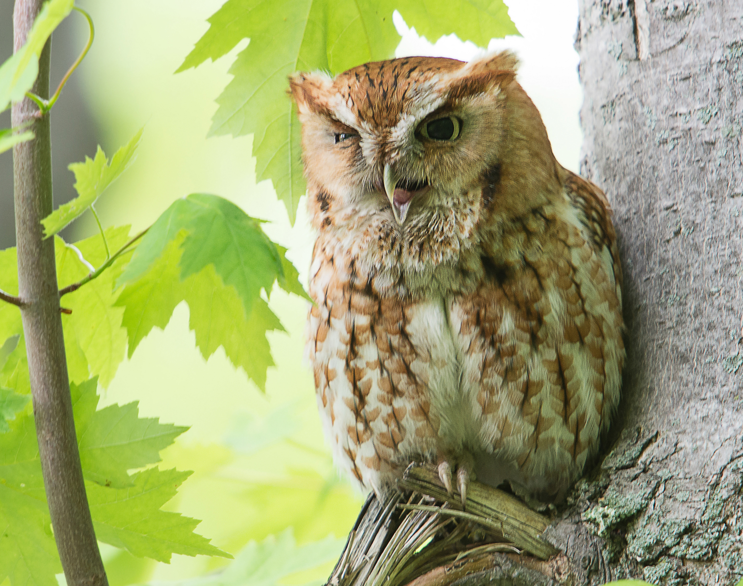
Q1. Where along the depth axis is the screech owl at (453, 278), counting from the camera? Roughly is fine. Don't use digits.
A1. Three hundred forty-five millimetres

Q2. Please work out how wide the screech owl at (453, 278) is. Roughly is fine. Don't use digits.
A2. One hundred sixteen millimetres

